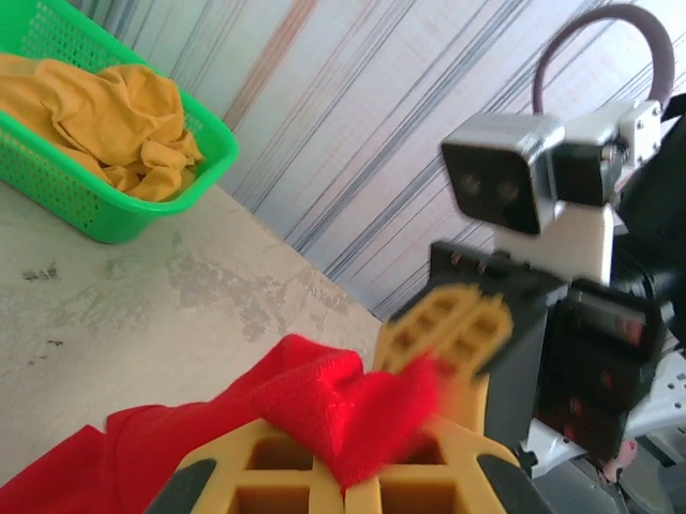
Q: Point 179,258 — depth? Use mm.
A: 509 mm
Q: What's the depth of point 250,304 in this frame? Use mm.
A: 536 mm
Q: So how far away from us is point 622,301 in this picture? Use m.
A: 0.152 m
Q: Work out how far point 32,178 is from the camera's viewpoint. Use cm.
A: 39.9 cm
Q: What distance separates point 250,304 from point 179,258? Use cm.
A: 10.4 cm
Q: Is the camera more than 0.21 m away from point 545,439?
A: yes
